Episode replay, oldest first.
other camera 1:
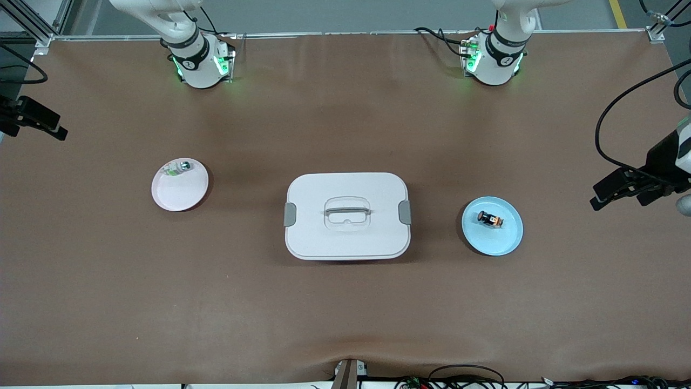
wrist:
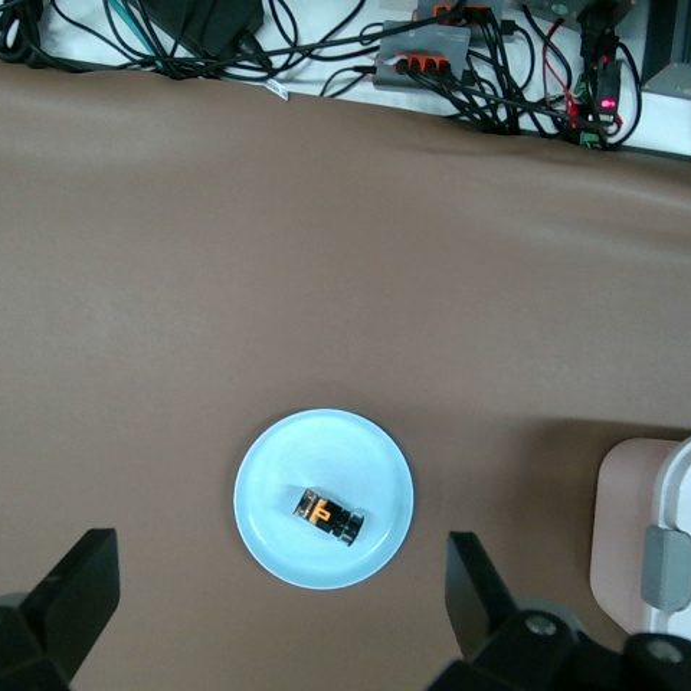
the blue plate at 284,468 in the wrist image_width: 18.7 centimeters
